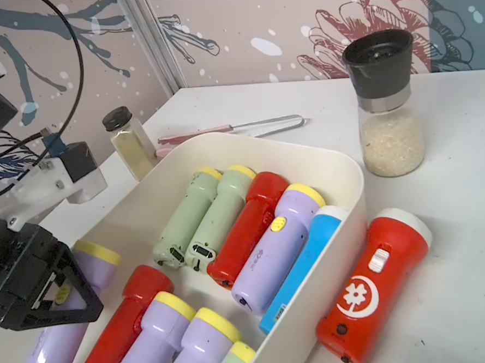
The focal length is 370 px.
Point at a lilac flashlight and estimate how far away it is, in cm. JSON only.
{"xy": [53, 352], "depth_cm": 32.6}
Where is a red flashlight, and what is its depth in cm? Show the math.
Position in the image: (373, 288)
Edge pixels: (336, 354), (412, 214)
Size in pixels = √((412 − 336)² + (354 − 214)²) = 159 px
Actual size ≈ 11.7 cm
Distance from the camera = focal length × actual size ÷ size in pixels = 370 × 11.7 ÷ 159 = 27.2 cm
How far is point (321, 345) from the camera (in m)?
0.29
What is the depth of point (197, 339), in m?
0.29
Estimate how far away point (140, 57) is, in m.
0.81
